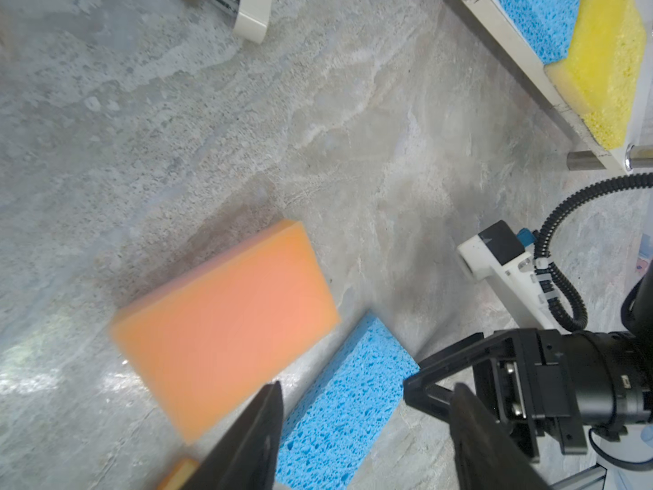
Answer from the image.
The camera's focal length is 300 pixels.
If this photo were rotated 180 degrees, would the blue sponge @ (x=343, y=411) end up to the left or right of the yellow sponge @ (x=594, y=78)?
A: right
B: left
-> A
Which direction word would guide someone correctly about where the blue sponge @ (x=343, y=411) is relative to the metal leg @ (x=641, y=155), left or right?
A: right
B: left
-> B
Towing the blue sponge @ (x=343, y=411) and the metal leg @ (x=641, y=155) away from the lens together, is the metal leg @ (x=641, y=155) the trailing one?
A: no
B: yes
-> A
